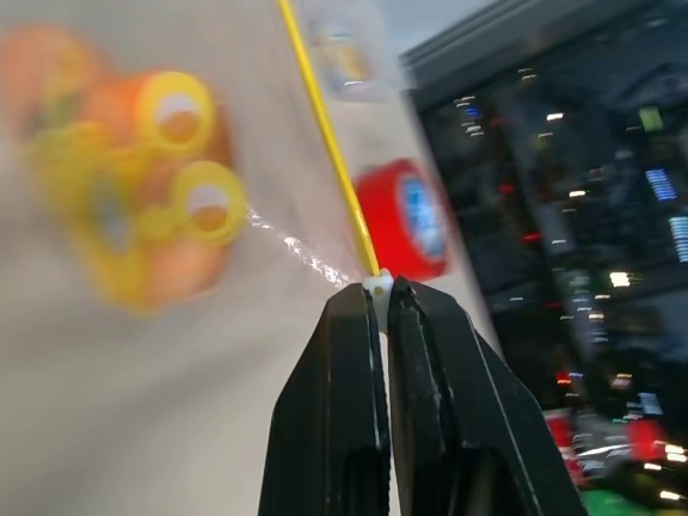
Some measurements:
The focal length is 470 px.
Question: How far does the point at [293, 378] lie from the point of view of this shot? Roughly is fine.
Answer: Roughly 0.07 meters

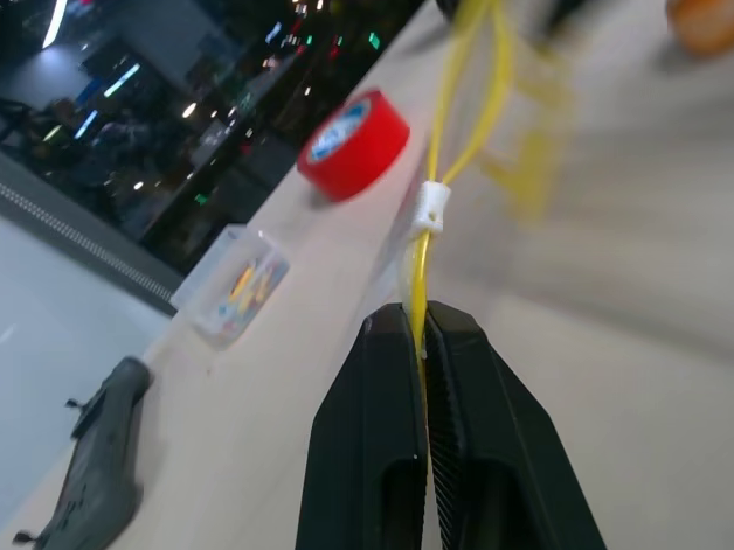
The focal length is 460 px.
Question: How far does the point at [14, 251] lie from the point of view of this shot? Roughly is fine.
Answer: Roughly 0.65 meters

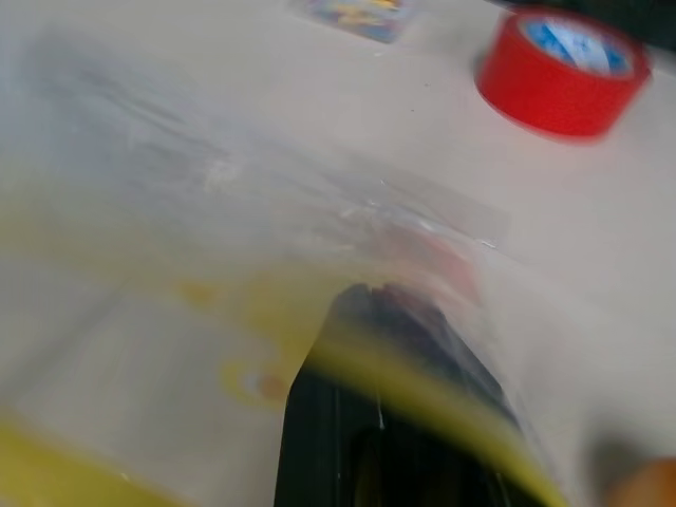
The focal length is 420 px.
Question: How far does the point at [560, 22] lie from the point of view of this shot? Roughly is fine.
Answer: Roughly 0.30 meters

